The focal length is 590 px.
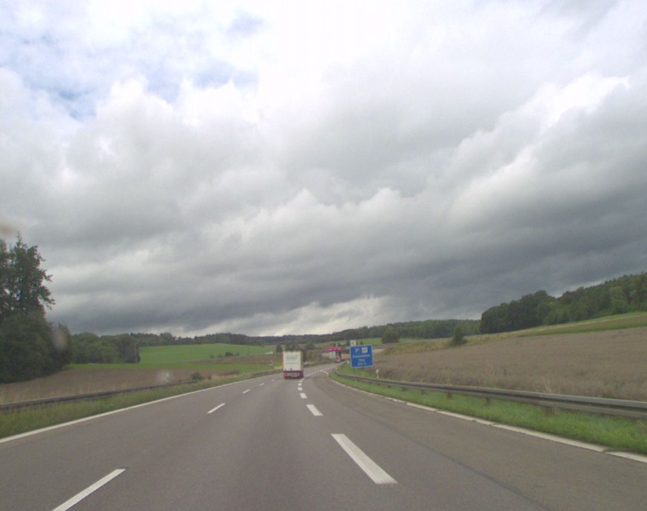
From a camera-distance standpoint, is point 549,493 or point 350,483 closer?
point 549,493

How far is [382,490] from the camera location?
277 inches

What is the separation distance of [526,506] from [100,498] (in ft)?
16.0

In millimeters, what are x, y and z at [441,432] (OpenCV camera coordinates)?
(2685, 4045, 13441)

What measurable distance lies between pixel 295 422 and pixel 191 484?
944 cm

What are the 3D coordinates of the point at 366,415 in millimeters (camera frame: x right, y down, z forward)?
(1326, 5071, 18530)

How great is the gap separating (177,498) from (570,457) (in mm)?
6361

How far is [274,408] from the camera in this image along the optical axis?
73.3 feet

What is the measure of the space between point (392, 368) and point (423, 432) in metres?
58.7

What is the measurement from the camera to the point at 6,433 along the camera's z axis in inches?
522

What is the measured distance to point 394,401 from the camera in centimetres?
2573

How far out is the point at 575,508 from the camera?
622 cm

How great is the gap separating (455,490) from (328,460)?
9.54ft

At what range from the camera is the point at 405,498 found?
6.61 metres

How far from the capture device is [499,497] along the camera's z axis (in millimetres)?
6751

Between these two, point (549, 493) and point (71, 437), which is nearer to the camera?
point (549, 493)

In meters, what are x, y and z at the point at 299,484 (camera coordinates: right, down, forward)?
(-0.33, 2.99, 7.44)

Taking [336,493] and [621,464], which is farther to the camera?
[621,464]

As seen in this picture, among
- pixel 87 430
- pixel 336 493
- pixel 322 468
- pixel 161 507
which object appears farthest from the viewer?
pixel 87 430

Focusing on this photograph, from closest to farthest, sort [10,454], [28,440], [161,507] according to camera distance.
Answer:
[161,507] → [10,454] → [28,440]

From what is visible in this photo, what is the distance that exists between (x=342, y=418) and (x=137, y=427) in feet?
20.5

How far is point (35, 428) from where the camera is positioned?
14.9m

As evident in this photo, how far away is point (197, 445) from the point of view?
1136 cm
